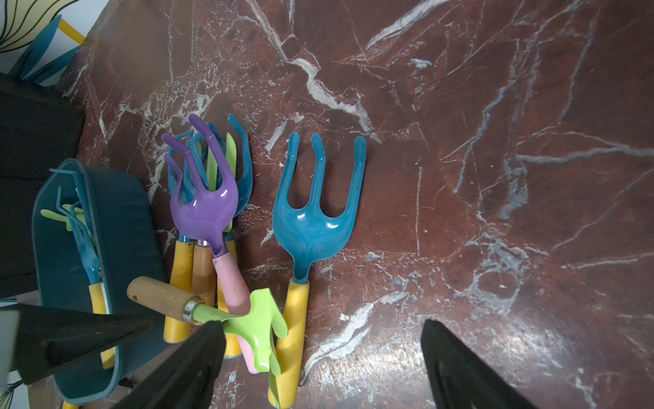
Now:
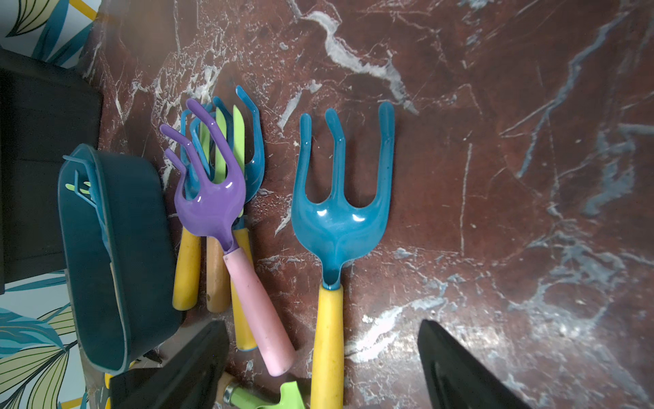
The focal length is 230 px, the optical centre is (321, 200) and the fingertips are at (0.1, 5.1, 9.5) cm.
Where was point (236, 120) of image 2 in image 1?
[229, 140]
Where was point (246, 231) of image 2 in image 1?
[234, 244]
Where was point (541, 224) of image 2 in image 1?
[472, 227]
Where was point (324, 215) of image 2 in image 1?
[300, 220]
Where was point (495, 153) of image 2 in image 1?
[438, 174]
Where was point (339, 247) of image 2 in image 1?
[311, 248]
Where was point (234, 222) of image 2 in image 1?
[224, 231]
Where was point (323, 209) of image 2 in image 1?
[301, 214]
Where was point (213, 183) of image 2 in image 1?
[208, 191]
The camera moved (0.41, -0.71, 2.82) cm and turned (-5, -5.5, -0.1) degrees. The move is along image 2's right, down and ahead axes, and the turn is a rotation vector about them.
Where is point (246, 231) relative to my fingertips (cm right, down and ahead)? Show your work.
Same point in image 1: (234, 244)
Lens distortion: small
Corrected for the turn = (234, 244) rotated by (5, 5.5, 0.1) degrees = (259, 222)
Disparity in x = 259 - 246 = 13 px
Pixels from centre = 259 - 321 = -62 px
Depth = (focal length × move right - pixels from centre × move ahead) / disparity = (230 × 0.41 - (-62) × 2.82) / 13 = (94.3 - (-174.84)) / 13 = 269.14 / 13 = 20.7 cm
Right of the camera ≈ -6.7 cm
Down from the camera ≈ 2.6 cm
Offset = (right, down, depth) - fingertips = (-6.7, 2.6, 20.7) - (0.1, 5.1, 9.5) = (-6.8, -2.5, 11.2) cm
Would closing now pinch that exact spot? no
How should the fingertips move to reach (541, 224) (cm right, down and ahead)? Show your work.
Same point in image 1: (472, 227)
Lens distortion: small
Corrected for the turn = (472, 227) rotated by (5, 5.5, 0.1) degrees = (505, 208)
Disparity in x = 505 - 541 = -36 px
Pixels from centre = 505 - 321 = 184 px
Depth = (focal length × move right - pixels from centre × move ahead) / disparity = (230 × 0.41 - 184 × 2.82) / (-36) = (94.3 - 518.88) / (-36) = -424.58 / (-36) = 11.8 cm
Right of the camera = (x - centre x) × depth / focal length = (541 - 321) × 11.8 / 230 = 11.3 cm
Down from the camera = (y - centre y) × depth / focal length = (224 - 200) × 11.8 / 230 = 1.2 cm
Offset = (right, down, depth) - fingertips = (11.3, 1.2, 11.8) - (0.1, 5.1, 9.5) = (11.2, -3.9, 2.3) cm
Would closing now pinch that exact spot? no
